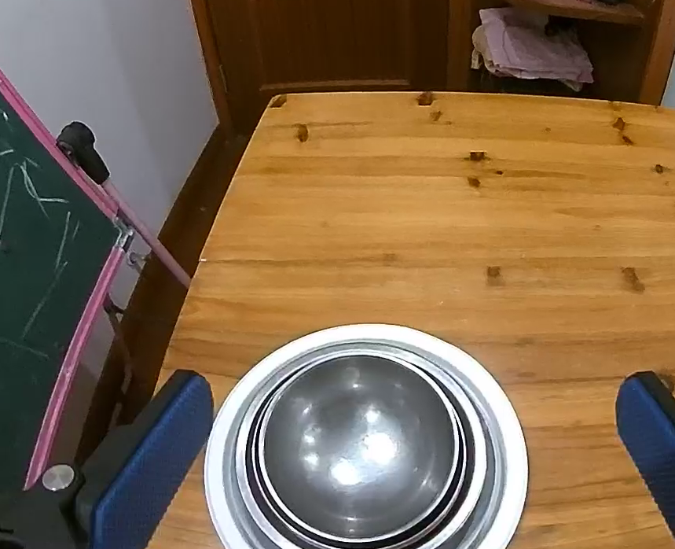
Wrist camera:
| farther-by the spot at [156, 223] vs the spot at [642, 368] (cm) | 105.2 |
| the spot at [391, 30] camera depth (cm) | 143.7 |
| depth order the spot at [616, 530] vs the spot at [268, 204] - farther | spot at [268, 204] |
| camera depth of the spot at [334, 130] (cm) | 61.0 |
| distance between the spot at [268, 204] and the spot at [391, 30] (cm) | 118.2 |
